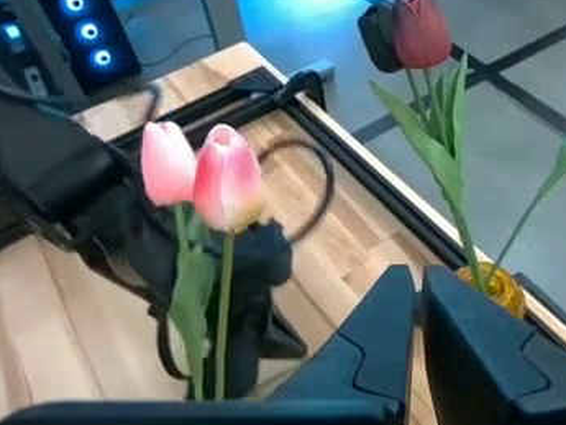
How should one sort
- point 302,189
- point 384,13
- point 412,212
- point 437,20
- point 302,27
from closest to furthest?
1. point 437,20
2. point 384,13
3. point 412,212
4. point 302,189
5. point 302,27

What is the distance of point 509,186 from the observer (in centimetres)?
164.7

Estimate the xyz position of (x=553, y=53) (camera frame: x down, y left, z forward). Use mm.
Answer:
(-658, -1110, 2026)

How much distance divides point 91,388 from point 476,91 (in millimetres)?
1804

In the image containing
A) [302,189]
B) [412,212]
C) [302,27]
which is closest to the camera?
[412,212]

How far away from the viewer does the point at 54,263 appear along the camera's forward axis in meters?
0.664

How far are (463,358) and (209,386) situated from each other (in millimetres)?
322

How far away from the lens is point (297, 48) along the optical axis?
2.324m

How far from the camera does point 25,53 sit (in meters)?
2.046

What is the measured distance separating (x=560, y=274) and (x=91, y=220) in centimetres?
139.8

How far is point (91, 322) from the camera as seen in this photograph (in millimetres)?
601

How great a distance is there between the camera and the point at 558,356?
0.064 meters

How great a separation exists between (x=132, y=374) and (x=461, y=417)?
0.521 metres

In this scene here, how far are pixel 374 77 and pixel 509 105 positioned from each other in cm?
54.6

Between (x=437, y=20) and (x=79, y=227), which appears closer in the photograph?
(x=437, y=20)

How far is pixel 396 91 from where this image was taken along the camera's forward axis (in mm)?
2033

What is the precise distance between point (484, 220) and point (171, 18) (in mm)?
1781

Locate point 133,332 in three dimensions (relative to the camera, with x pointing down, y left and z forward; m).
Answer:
(0.123, 0.150, 0.583)

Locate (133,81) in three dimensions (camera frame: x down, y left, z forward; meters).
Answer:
(-0.541, 0.599, 2.308)

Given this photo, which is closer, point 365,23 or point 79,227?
point 365,23

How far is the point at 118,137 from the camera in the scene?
76.0 centimetres

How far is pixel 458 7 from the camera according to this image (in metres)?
2.337

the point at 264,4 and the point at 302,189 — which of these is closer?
the point at 302,189
